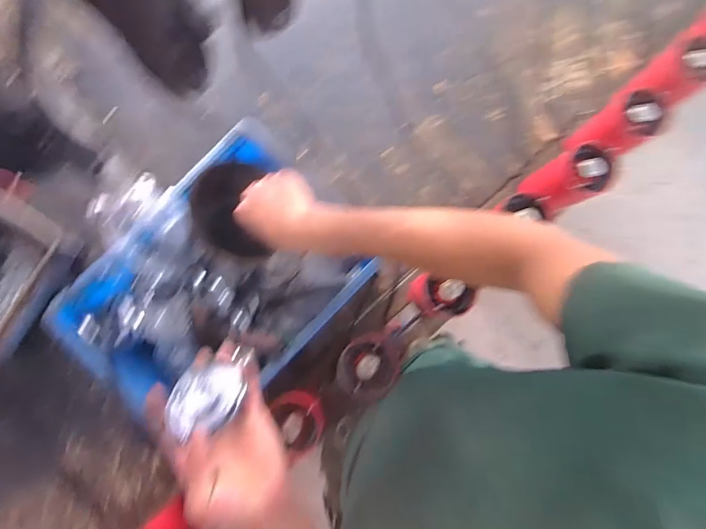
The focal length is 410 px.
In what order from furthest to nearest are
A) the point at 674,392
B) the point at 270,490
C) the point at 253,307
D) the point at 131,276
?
1. the point at 253,307
2. the point at 131,276
3. the point at 270,490
4. the point at 674,392

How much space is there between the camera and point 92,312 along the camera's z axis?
60.5 cm

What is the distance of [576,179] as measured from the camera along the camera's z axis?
1.933 feet

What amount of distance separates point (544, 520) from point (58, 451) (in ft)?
2.574

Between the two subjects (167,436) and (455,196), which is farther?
(455,196)

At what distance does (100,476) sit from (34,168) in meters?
0.549

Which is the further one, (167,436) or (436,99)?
(436,99)

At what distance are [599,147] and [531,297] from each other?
33.4 cm

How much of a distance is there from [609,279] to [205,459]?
0.342m

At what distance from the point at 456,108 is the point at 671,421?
0.678 meters

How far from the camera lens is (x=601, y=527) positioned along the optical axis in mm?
213

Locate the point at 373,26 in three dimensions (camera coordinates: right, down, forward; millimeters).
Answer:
(27, -310, 535)

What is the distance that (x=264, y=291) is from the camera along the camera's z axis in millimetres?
674

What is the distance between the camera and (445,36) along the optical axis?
2.150 ft

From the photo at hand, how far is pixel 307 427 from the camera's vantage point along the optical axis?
55.2 cm

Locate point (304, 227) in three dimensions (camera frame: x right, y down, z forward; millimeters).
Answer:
(-57, -44, 483)

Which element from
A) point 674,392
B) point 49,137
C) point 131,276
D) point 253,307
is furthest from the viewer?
point 49,137

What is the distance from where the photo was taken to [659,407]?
0.682 ft

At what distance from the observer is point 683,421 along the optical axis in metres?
0.198

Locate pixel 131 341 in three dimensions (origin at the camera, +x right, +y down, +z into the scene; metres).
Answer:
(-0.338, 0.117, 0.627)

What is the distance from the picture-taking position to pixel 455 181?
717 mm

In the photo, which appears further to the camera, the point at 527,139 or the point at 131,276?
the point at 527,139

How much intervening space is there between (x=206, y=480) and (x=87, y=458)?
0.509 m
